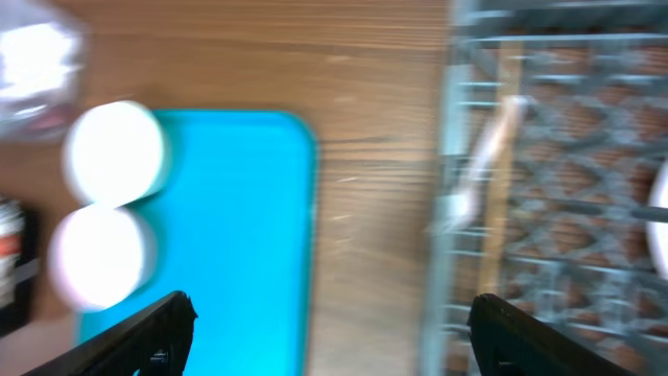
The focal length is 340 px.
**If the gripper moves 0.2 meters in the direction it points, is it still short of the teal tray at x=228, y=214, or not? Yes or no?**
yes

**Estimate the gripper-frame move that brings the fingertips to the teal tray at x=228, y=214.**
left: 123 millimeters, then down: 124 millimeters, then forward: 276 millimeters

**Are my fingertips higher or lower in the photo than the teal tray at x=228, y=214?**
lower

